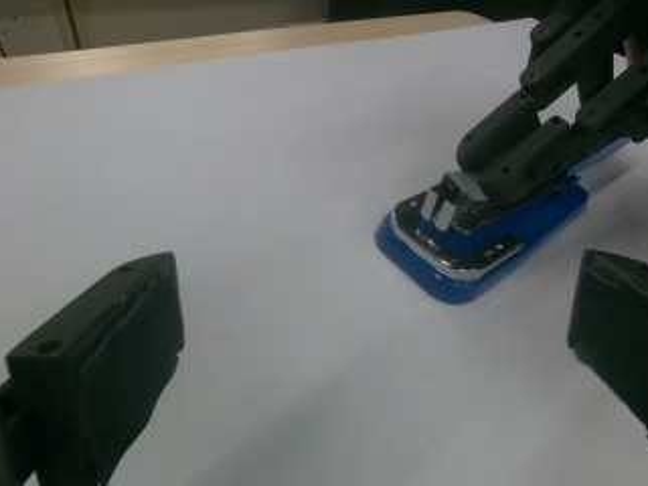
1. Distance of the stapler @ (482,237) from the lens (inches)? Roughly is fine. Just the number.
8
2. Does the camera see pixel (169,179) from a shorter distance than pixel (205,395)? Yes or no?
No.
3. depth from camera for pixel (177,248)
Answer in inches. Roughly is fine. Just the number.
8
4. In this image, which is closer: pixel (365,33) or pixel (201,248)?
pixel (201,248)
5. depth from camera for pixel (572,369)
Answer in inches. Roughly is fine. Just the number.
7
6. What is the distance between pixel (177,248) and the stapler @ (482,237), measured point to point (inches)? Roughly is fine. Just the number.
6
